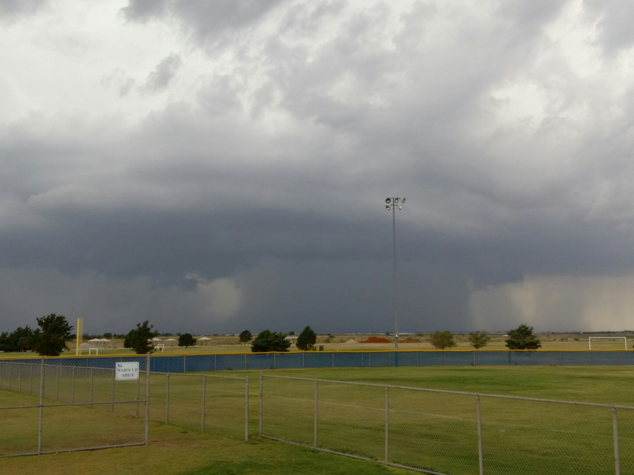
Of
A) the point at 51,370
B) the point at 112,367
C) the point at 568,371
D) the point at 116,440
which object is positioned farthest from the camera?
the point at 568,371

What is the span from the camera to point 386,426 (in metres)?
14.4

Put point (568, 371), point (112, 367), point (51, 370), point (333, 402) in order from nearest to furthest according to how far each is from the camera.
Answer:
point (333, 402) < point (51, 370) < point (112, 367) < point (568, 371)

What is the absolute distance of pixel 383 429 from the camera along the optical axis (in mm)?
19766

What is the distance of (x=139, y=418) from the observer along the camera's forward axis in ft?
74.8

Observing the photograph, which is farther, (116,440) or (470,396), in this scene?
(470,396)

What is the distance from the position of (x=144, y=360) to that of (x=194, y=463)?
33.2 m

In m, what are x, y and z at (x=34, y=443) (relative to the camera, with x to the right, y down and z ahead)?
(-8.20, 5.97, 18.11)

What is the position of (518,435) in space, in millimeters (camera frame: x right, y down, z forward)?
(5975, 5902, 18562)

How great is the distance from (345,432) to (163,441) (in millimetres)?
5496

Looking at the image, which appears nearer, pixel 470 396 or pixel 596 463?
pixel 596 463

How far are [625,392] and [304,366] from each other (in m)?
28.2

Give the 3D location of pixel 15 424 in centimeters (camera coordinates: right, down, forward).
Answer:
(-1083, 672, 2245)

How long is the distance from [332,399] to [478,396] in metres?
16.4

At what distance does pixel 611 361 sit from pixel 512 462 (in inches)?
2026

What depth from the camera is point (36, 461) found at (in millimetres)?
15305

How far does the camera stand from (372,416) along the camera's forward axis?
2303 cm

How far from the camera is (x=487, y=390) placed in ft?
111

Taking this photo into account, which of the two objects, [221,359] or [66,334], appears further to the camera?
[66,334]

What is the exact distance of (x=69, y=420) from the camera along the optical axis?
74.4 feet

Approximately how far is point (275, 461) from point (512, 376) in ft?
110

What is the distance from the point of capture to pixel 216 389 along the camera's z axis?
115ft

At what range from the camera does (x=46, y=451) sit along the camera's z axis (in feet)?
53.5
